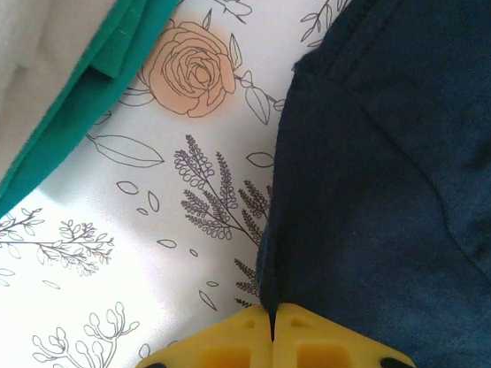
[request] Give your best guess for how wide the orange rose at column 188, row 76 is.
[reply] 1.0 inches
